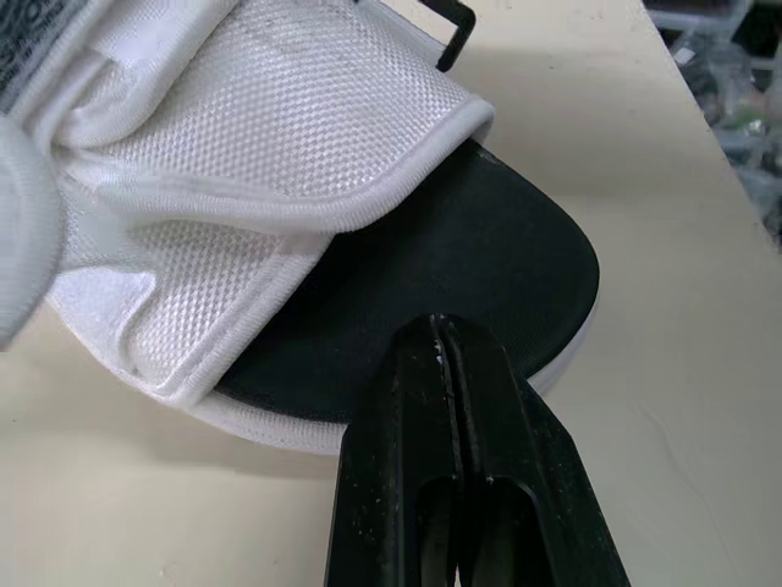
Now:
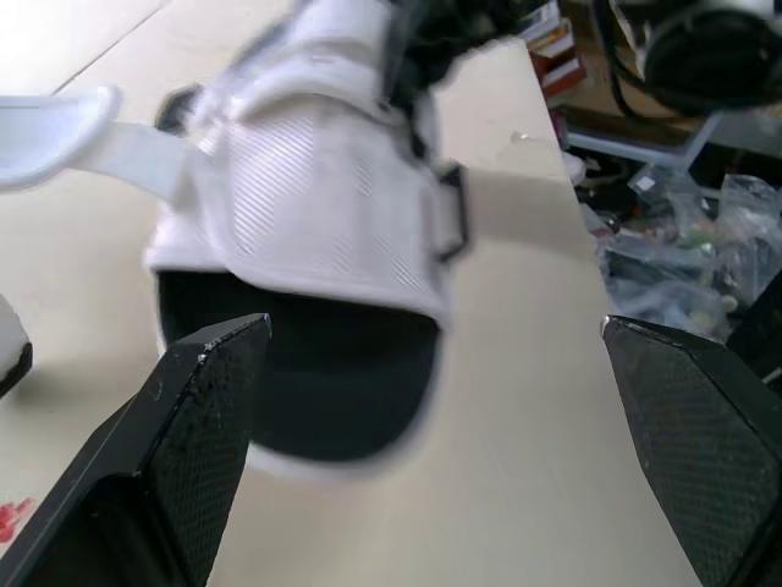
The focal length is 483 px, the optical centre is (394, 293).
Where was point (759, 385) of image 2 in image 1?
on the gripper
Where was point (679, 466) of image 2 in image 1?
on the gripper
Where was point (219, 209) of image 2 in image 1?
moved
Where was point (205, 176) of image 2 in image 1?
moved
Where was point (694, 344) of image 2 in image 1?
on the gripper
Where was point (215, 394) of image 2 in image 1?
on the gripper
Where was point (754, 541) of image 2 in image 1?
on the gripper
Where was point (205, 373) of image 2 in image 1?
on the gripper
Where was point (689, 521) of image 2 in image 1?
on the gripper
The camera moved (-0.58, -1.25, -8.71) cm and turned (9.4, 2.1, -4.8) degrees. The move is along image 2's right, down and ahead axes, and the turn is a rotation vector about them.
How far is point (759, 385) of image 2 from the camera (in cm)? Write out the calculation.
In image 1: it moves with the camera, so can't triangulate
Depth by eye ≈ 6.6 cm
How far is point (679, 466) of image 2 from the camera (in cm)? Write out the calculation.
In image 1: it moves with the camera, so can't triangulate
Depth by eye ≈ 7.5 cm
